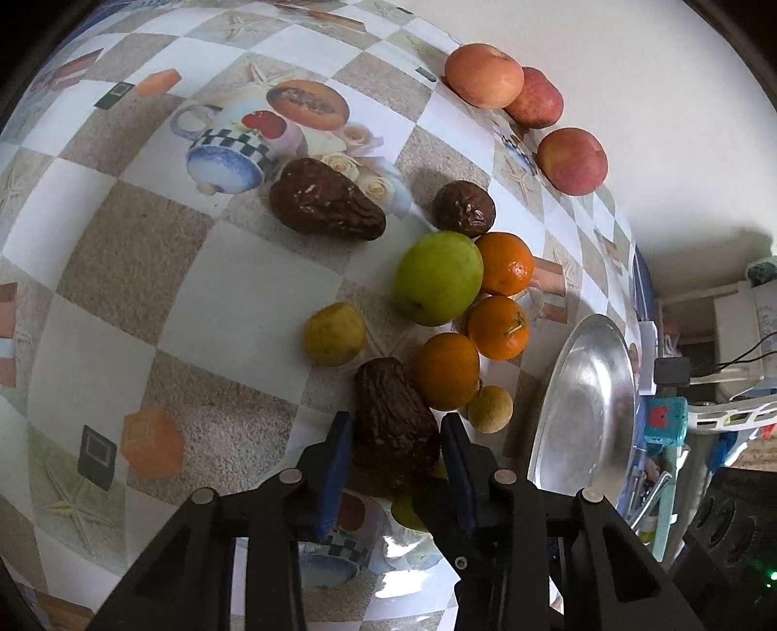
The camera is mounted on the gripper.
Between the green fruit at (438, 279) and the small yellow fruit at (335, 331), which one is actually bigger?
The green fruit.
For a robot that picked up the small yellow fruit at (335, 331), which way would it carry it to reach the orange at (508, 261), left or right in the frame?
Right.
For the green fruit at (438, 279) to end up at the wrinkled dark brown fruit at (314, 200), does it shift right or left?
Left.
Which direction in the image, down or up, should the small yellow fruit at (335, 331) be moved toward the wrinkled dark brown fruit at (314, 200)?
Up.
